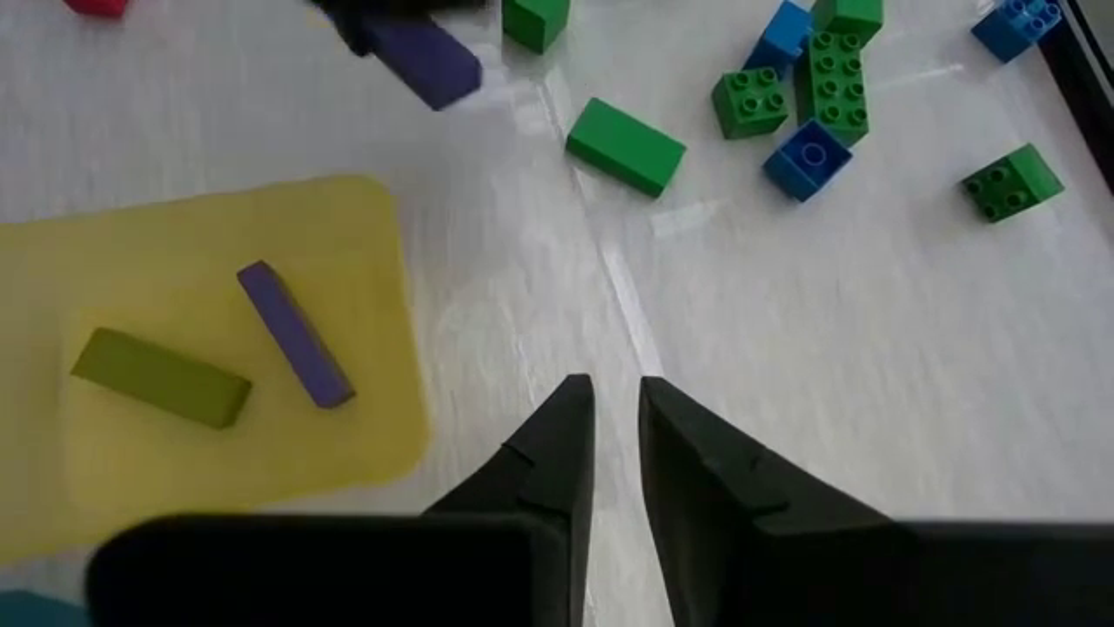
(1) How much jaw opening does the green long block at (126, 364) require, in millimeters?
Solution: around 24 mm
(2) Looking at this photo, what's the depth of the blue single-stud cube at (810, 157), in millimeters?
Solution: around 318 mm
